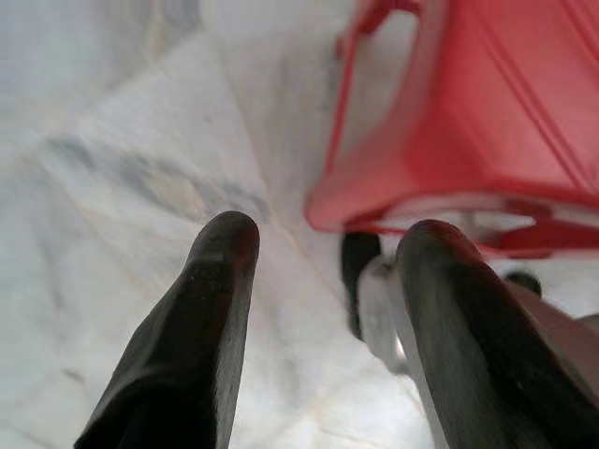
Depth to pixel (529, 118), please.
Pixel (529, 118) appears at a camera distance of 6.4 inches.
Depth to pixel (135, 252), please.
Along the camera's viewing axis, pixel (135, 252) is 24.8 inches out.
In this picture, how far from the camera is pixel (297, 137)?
The range from the camera to pixel (297, 137) is 24.9 inches.
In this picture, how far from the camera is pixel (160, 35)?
From where the picture was taken, pixel (160, 35) is about 24.6 inches away.
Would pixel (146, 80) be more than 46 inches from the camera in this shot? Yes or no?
No.
